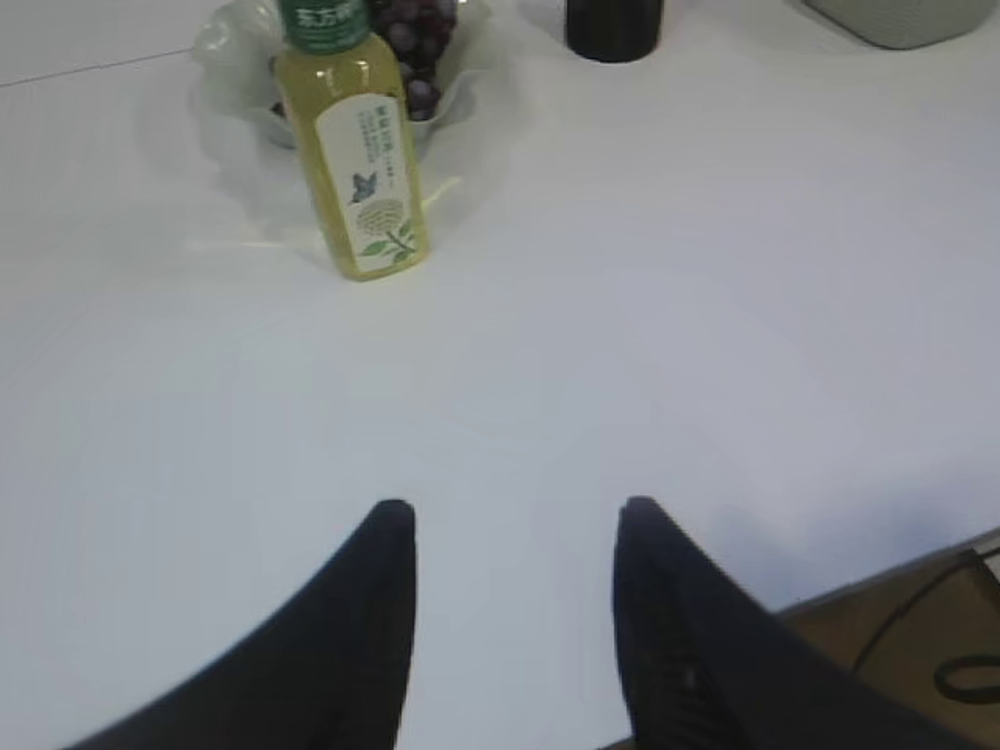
In tool coordinates, the vertical delta from the gripper's pointing axis to the yellow bottle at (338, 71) is 2.5in up.
The fingertips would draw even with the yellow bottle after a forward move of 11.8in.
To reach the yellow bottle, the hand has to go left.
